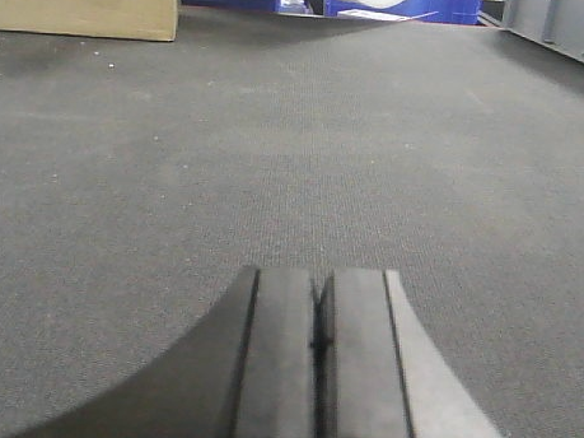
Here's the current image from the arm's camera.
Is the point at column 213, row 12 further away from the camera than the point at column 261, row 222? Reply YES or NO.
YES

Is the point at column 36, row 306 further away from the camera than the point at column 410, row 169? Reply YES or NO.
NO

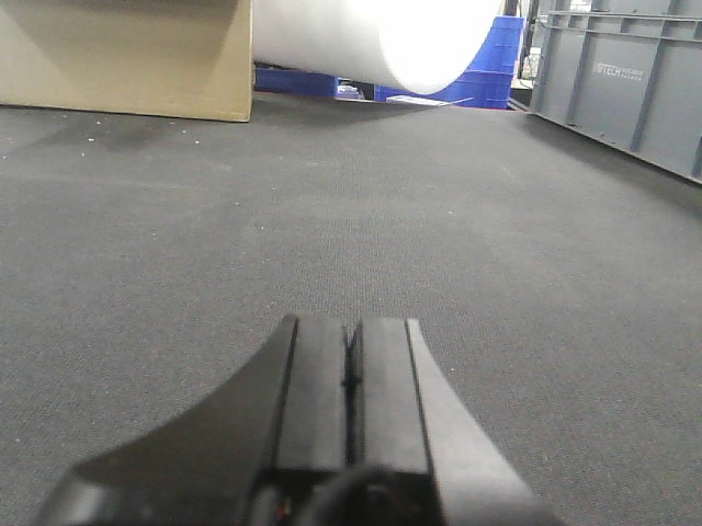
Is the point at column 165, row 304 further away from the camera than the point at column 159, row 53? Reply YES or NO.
NO

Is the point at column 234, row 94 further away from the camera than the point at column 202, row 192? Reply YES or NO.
YES

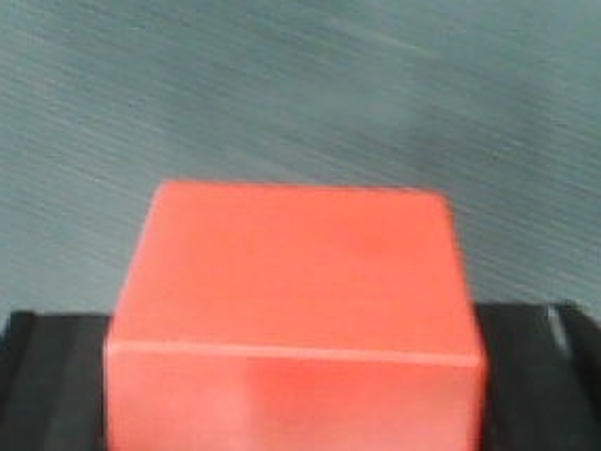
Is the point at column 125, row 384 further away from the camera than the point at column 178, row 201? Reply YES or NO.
NO

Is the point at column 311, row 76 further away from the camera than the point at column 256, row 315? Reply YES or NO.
YES

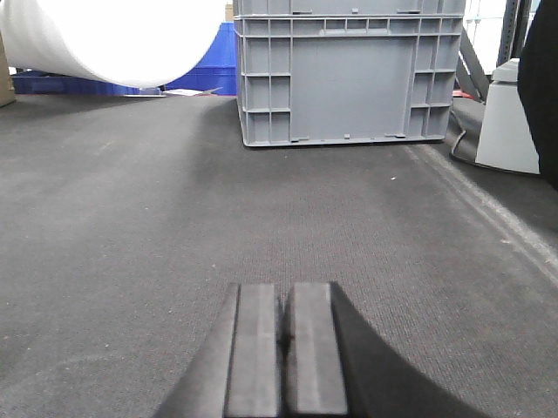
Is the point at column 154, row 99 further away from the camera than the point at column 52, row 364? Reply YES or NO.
YES

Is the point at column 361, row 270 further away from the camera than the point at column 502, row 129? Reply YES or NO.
NO

